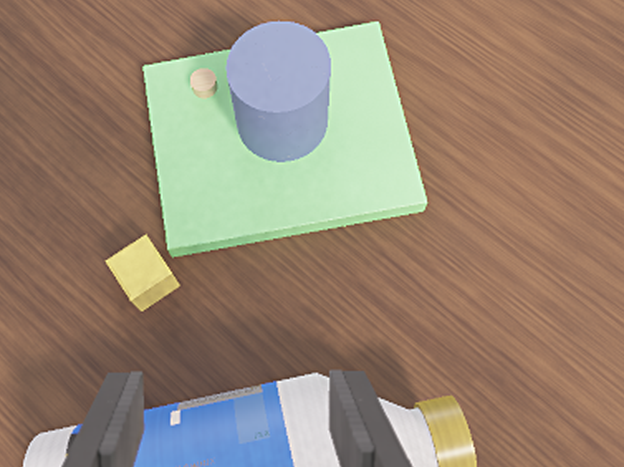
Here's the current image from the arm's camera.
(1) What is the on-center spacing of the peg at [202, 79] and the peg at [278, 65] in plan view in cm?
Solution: 4.2
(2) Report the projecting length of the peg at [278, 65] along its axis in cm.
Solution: 4.6
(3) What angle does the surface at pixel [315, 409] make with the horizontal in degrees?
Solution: 32
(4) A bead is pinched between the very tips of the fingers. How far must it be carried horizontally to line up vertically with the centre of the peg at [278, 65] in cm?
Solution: 14.7
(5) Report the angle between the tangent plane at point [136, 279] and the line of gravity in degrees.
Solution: 89
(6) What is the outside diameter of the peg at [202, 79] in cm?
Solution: 1.2
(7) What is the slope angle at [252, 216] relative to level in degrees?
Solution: 0
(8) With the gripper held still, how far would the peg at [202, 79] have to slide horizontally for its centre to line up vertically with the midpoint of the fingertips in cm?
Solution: 17.0
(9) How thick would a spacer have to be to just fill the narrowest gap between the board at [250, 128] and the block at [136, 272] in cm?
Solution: 0.4
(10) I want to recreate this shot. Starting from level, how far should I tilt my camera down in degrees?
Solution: 70
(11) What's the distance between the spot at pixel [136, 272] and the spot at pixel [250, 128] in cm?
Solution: 7.9
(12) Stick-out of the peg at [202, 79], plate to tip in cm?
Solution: 0.7
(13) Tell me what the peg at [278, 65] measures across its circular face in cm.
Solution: 4.3
